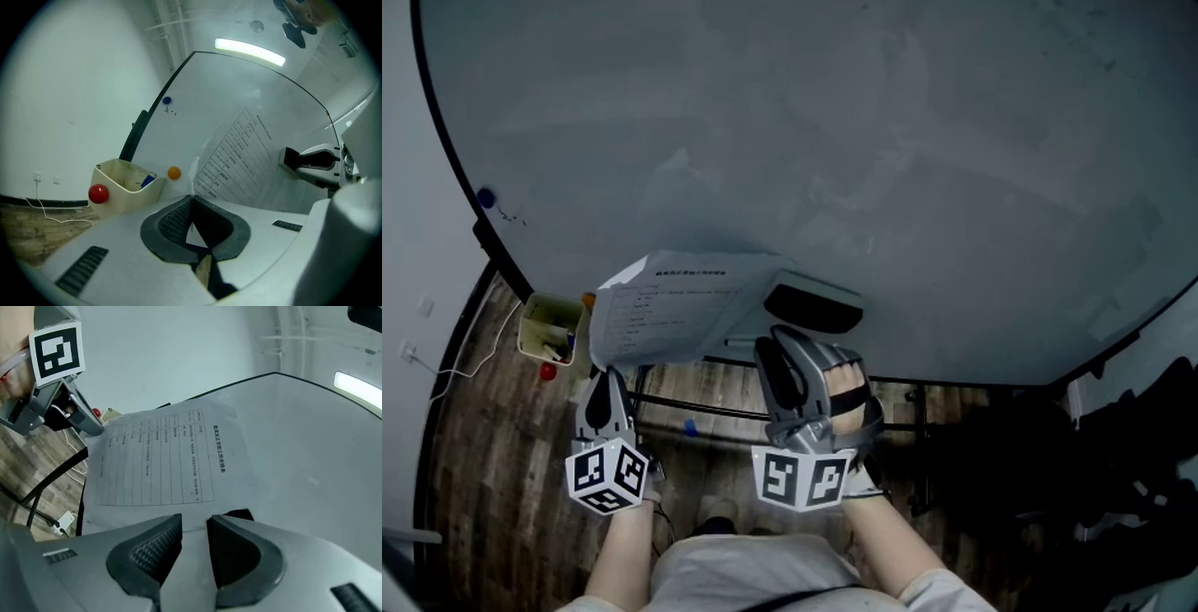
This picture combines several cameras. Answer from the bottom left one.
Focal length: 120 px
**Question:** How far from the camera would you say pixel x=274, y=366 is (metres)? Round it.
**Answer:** Maybe 1.82 metres.

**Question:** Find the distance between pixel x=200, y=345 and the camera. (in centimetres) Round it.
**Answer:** It's roughly 132 centimetres from the lens.

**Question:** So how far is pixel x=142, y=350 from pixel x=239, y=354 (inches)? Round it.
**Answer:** I get 58 inches.

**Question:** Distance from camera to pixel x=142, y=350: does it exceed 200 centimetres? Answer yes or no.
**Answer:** no

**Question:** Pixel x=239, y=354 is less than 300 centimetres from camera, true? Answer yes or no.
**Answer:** yes

